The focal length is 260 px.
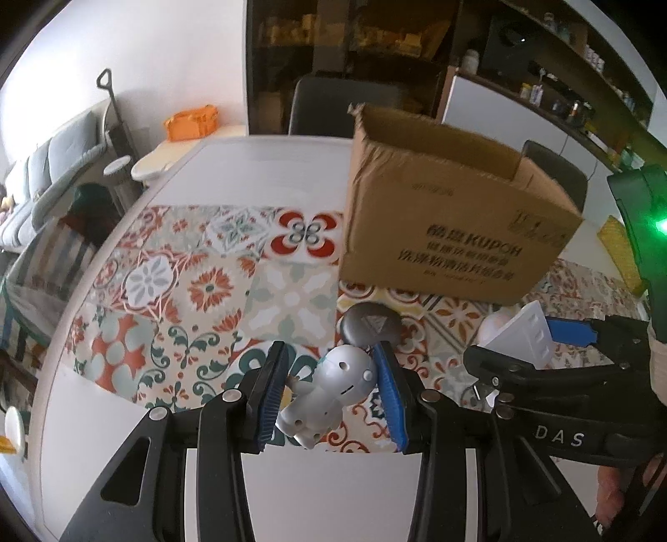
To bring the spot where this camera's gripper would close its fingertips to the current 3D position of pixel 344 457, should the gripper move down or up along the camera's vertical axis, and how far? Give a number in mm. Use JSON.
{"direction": "down", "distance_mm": 104}

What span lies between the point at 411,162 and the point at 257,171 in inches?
13.41

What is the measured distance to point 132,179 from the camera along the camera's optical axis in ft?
3.305

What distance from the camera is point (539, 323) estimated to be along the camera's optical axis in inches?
5.50

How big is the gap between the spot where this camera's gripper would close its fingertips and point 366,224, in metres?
0.115

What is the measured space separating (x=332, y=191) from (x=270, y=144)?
0.238m

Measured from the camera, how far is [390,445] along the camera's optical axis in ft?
0.579

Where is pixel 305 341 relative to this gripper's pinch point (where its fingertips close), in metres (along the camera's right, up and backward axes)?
(-0.023, -0.018, -0.101)

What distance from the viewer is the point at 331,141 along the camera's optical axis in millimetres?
518

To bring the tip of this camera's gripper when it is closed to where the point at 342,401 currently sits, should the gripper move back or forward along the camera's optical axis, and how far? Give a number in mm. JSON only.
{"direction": "back", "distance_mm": 30}

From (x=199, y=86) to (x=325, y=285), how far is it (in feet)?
5.272

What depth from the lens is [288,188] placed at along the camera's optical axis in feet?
1.258

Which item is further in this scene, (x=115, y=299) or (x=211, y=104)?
(x=211, y=104)

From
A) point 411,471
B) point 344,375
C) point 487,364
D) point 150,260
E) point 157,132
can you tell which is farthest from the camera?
point 157,132

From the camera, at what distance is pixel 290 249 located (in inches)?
11.82

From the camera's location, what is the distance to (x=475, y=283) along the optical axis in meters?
0.242

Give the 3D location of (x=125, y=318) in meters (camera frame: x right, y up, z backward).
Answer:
(-0.233, -0.040, -0.220)

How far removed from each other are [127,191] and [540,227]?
1.661 meters

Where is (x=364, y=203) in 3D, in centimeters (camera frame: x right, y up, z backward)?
(2.6, 6.2, -18.9)

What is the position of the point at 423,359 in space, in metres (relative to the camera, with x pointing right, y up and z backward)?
(0.089, -0.072, -0.227)

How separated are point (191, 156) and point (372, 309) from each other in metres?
0.519

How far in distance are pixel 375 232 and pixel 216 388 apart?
0.192m

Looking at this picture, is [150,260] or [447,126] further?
[150,260]

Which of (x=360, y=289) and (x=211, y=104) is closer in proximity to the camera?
(x=360, y=289)

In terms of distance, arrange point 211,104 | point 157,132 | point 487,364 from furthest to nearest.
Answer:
point 157,132 → point 211,104 → point 487,364

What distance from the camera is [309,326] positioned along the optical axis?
0.241 meters

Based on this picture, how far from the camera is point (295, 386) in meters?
0.102
